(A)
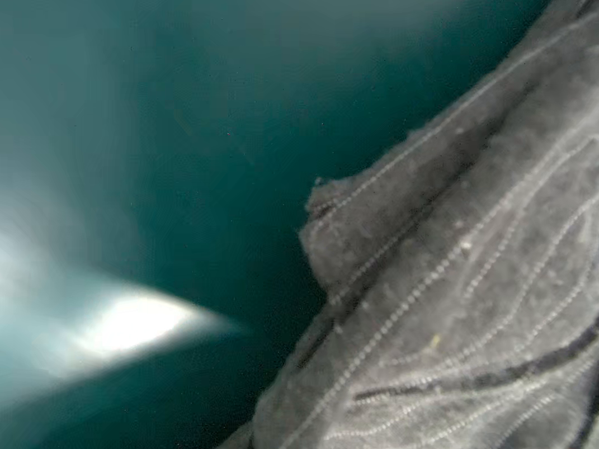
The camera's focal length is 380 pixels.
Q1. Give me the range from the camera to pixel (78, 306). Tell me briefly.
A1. Pixel (78, 306) sits about 8.8 centimeters away.

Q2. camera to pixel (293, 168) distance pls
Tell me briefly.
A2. 9.4 centimeters, roughly.

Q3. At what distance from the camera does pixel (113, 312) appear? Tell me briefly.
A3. 9.2 centimeters, roughly.

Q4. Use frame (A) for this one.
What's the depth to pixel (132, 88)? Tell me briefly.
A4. That's 7.5 centimeters.

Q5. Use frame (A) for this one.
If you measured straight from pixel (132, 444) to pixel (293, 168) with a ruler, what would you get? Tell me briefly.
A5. That's roughly 9.1 centimeters.

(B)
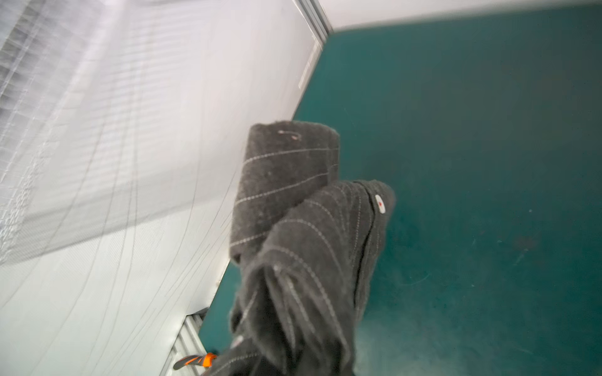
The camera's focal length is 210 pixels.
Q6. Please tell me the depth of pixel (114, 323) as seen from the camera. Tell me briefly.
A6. Around 37.9 centimeters.

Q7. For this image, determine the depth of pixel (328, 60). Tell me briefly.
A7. I'd say 48.3 centimeters.

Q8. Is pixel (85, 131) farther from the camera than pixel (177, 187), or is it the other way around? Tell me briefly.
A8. Pixel (177, 187).

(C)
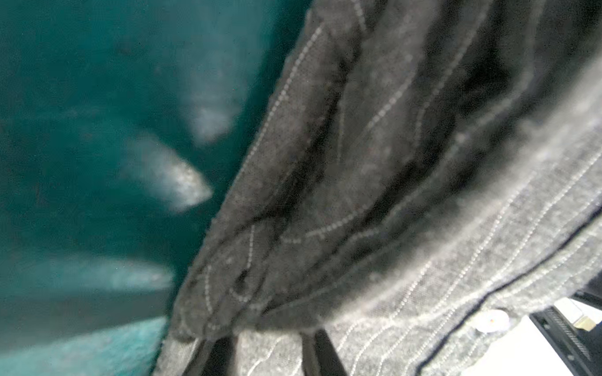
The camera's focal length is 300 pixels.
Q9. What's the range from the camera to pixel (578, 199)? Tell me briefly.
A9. Roughly 9.3 centimeters.

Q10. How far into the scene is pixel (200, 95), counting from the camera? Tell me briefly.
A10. Maybe 5.2 centimeters.

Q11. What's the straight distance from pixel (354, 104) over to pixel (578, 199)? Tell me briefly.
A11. It's about 7.6 centimeters.

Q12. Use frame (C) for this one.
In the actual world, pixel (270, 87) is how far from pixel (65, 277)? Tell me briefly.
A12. It comes to 5.8 centimeters.

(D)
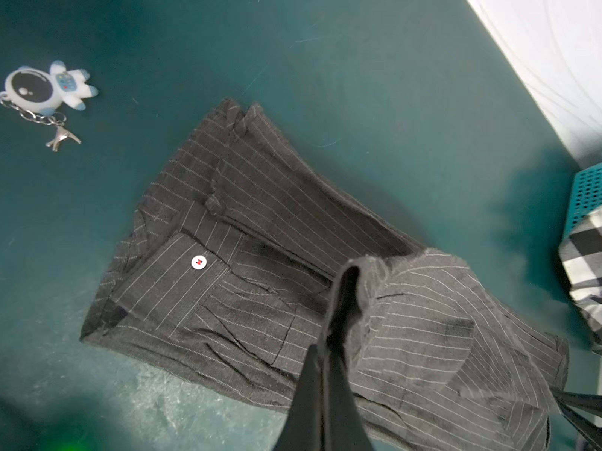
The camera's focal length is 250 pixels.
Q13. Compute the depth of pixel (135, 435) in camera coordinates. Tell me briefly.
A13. 20.8 centimeters, roughly.

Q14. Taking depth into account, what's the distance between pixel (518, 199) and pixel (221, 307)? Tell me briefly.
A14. 50.7 centimeters

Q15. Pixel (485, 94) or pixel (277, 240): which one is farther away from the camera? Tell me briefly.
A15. My answer is pixel (485, 94).

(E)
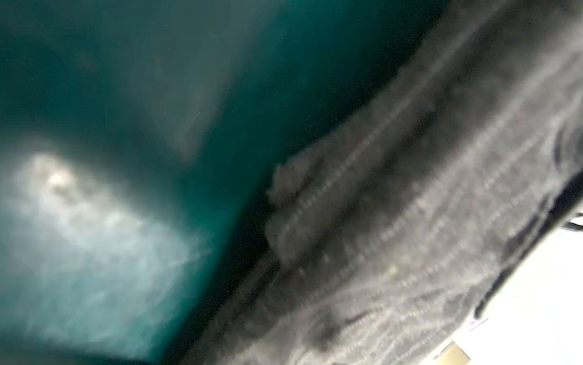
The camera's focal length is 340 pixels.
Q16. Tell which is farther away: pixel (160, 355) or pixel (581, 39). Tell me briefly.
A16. That would be pixel (160, 355).

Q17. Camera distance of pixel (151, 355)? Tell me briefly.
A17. It's 7.9 centimeters away.

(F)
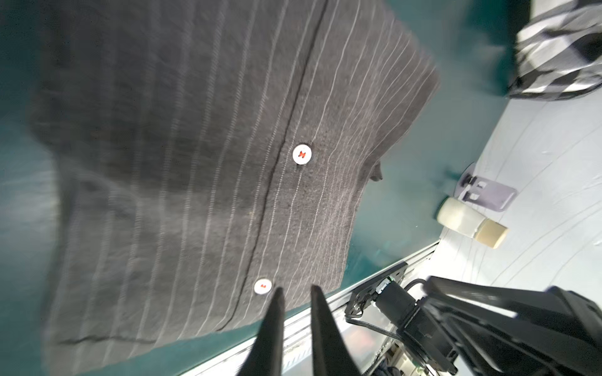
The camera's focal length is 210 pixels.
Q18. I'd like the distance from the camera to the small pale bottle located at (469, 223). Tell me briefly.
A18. Estimated at 43.5 centimeters.

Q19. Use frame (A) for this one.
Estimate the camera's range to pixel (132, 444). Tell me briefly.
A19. 10.9 centimeters or so.

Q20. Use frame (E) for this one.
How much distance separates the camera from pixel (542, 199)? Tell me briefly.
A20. About 9.2 centimeters from the camera.

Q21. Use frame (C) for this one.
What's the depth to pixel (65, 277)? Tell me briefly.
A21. The depth is 6.0 centimeters.

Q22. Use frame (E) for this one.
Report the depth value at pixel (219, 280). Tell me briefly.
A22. Approximately 7.8 centimeters.

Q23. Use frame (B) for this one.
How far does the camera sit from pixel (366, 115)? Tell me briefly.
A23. I'd estimate 38.9 centimeters.

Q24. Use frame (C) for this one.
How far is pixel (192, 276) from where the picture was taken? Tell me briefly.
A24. 7.8 centimeters or so.

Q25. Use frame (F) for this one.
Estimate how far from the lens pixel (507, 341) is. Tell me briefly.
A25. Roughly 14.5 centimeters from the viewpoint.

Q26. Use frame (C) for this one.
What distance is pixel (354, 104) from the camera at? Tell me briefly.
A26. Maybe 6.2 centimeters.

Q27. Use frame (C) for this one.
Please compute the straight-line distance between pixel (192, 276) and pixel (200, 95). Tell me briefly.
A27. Estimated: 4.7 centimeters.

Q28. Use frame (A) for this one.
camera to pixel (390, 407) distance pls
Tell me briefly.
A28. About 10.0 centimeters.

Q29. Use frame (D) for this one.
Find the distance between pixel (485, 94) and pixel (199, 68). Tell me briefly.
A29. It comes to 44.5 centimeters.

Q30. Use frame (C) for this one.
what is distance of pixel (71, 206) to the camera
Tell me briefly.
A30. It's about 5.1 centimeters away.

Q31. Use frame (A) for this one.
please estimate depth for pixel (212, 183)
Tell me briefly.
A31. Around 8.9 centimeters.

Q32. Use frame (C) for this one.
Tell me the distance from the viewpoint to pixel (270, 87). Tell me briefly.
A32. 6.0 centimeters.

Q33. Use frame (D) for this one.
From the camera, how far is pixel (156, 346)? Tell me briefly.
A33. 20.8 centimeters or so.

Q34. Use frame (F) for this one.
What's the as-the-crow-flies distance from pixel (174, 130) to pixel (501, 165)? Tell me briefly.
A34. Straight line: 65.7 centimeters.

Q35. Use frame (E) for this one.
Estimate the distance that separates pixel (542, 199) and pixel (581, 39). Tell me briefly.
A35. It's about 4.6 centimeters.

